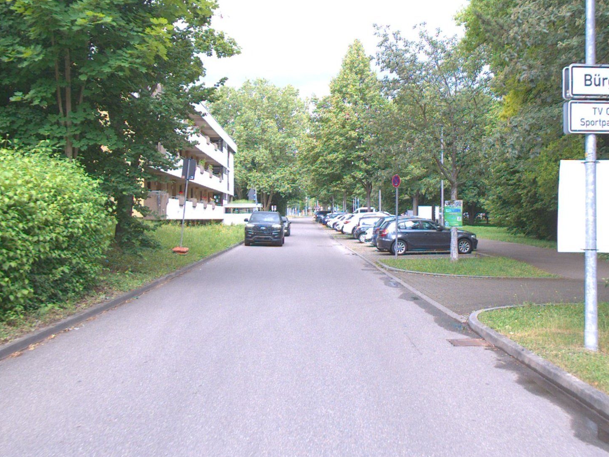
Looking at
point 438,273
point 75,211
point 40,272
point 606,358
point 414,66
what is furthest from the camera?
point 414,66

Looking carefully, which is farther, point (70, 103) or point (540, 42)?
point (70, 103)

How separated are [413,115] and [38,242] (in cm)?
1448

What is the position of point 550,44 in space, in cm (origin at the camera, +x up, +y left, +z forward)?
(248, -348, 942)

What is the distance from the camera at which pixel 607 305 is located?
1169 centimetres

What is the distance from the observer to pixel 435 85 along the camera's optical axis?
21.5 m

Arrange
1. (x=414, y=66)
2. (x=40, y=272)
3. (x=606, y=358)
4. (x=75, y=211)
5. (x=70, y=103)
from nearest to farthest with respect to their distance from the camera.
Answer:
(x=606, y=358) < (x=40, y=272) < (x=75, y=211) < (x=70, y=103) < (x=414, y=66)

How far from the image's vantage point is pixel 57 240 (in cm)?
970

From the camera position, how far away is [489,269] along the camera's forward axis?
1949 centimetres

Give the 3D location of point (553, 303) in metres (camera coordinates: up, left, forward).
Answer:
(-1.24, -4.31, 11.59)

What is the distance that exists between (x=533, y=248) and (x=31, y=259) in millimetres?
23104

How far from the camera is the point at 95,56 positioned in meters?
15.8

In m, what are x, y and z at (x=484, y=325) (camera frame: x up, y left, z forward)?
(-1.29, -2.53, 9.45)

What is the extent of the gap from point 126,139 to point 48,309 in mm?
6038

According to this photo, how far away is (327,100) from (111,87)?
36.9 meters

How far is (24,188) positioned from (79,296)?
7.77 feet

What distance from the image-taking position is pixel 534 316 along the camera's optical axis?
9.93 m

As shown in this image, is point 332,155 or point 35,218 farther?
point 332,155

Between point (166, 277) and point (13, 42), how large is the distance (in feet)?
19.1

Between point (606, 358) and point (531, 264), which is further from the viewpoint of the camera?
point (531, 264)

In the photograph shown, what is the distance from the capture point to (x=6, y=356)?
24.1ft

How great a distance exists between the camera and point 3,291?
837 cm

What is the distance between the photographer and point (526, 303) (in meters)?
11.9
